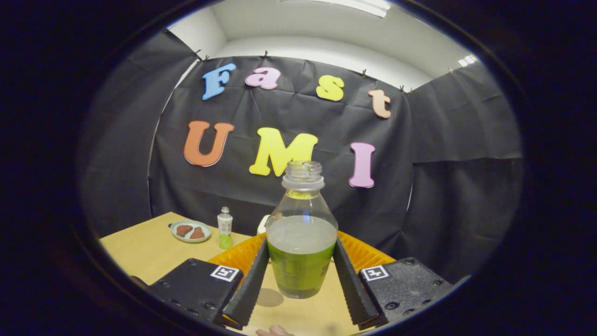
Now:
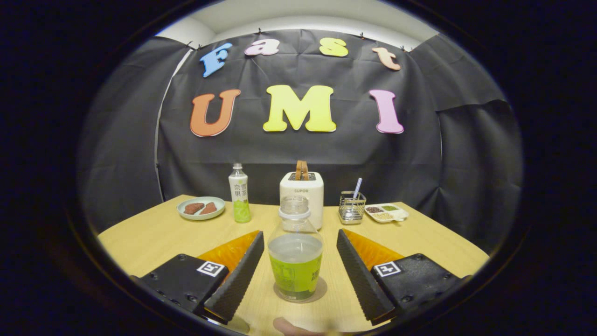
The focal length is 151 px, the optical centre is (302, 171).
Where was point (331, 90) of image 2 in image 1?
[316, 140]
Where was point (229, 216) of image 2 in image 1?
[215, 242]
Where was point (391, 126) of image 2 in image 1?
[363, 181]
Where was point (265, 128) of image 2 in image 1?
[250, 170]
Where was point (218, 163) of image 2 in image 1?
[207, 192]
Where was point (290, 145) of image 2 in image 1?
[270, 189]
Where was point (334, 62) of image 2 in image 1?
[326, 107]
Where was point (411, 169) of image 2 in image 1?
[375, 216]
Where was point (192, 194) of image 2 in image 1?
[180, 213]
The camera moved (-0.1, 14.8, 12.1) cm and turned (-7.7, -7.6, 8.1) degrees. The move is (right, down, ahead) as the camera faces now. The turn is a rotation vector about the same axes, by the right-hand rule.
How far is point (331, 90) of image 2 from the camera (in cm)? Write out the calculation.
In image 1: (316, 140)
Lens distortion: too large to triangulate
Estimated depth ≈ 64.1 cm
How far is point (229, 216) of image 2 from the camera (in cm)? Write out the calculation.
In image 1: (215, 242)
Lens distortion: too large to triangulate
Estimated depth ≈ 48.5 cm
